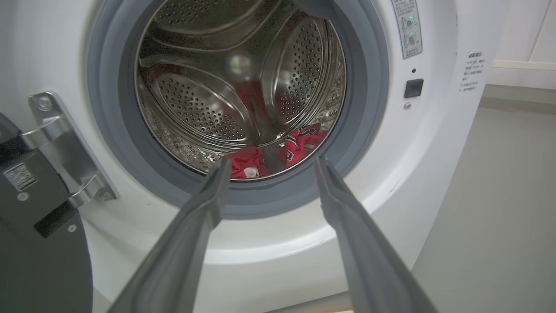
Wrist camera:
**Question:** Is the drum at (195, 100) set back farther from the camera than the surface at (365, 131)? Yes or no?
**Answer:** yes

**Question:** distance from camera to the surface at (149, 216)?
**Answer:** 30.4 cm.

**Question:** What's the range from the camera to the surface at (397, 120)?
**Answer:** The surface at (397, 120) sits about 29.4 cm away.

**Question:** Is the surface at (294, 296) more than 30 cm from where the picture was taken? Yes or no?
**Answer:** yes

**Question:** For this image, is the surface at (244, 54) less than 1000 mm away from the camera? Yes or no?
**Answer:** yes

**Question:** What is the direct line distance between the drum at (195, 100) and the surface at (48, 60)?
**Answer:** That's roughly 43.1 cm.

